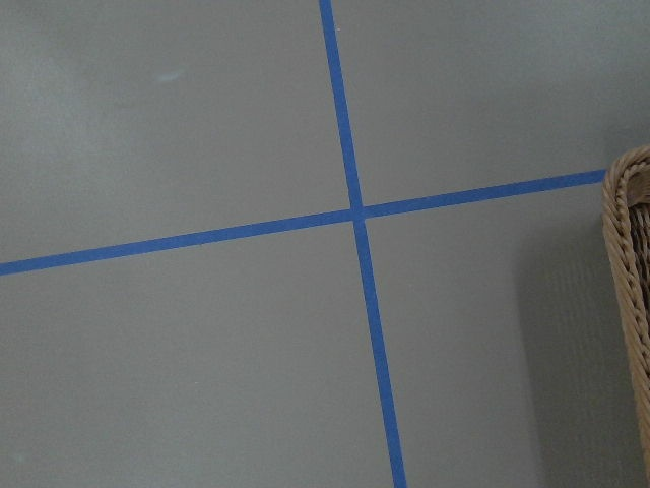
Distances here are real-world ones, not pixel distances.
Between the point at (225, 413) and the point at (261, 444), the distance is 3.9 cm.
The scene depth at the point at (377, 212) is 39.6 cm.
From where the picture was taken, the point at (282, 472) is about 38.5 cm away.
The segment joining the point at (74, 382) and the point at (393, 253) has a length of 29.0 cm.
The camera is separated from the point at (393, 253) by 39.2 cm.
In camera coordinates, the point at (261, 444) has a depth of 38.7 cm.
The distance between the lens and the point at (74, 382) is 39.8 cm.
